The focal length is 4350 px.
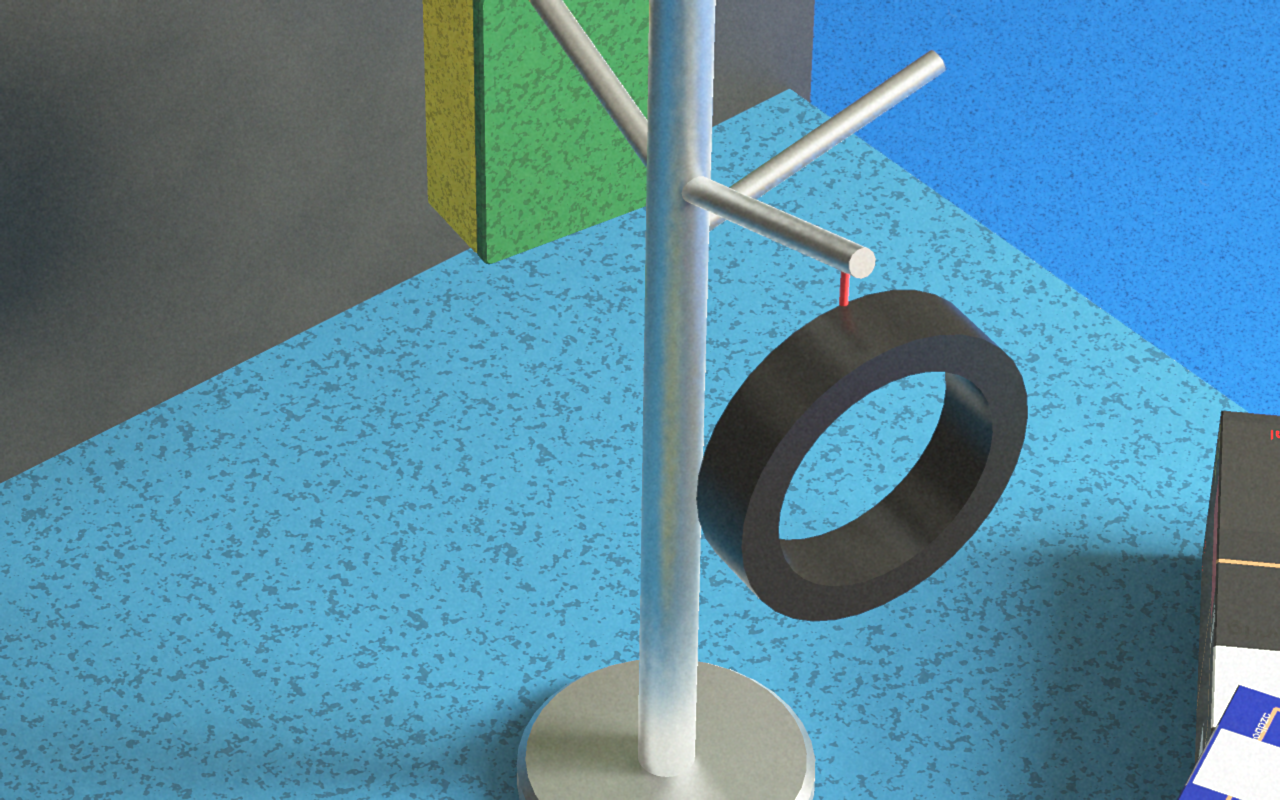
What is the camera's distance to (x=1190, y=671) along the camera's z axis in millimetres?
1530

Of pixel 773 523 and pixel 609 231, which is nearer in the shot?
pixel 773 523

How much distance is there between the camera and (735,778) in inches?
57.81

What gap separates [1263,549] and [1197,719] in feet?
0.227

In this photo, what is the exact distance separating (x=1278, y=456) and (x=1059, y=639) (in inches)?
4.05

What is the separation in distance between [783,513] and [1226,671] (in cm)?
21.9

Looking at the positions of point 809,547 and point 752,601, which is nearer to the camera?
point 809,547

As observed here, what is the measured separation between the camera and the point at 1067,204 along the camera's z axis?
9.034 feet

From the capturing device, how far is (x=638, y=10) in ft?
4.667

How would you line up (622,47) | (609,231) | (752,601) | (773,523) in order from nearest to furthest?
(773,523) → (622,47) → (752,601) → (609,231)

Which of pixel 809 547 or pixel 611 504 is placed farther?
pixel 611 504

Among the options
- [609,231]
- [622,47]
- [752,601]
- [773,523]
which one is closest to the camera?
[773,523]

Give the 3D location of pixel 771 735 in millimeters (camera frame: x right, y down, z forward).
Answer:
(45, 115, 1484)

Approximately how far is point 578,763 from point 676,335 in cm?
19.7

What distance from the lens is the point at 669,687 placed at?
4.728 ft

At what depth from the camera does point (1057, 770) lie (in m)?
1.492

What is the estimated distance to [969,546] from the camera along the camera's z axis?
1578mm

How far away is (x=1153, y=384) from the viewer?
1648mm

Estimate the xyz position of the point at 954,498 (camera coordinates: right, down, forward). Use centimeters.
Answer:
(9.4, 2.9, 130.0)

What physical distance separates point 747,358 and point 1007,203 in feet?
3.671

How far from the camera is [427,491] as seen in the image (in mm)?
1597

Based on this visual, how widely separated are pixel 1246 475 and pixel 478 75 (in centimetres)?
30.9

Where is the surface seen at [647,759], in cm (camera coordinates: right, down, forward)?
(0.3, 12.1, 146.7)
